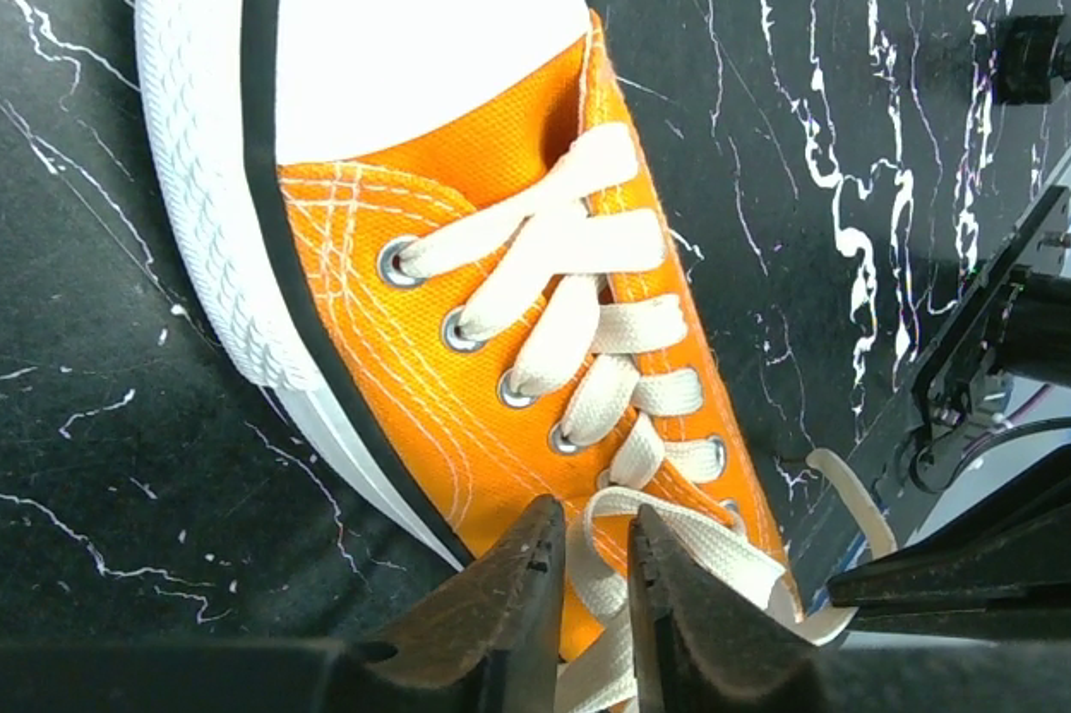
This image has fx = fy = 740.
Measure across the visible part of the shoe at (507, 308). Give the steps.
True span ~ 7.8 cm
Endpoints: (282, 403), (669, 241)
Span in the image = sqrt((669 - 282)**2 + (403 - 241)**2) = 420 px
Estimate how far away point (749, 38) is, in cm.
22.3
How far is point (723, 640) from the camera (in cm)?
7.8
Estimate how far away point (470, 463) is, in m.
0.144
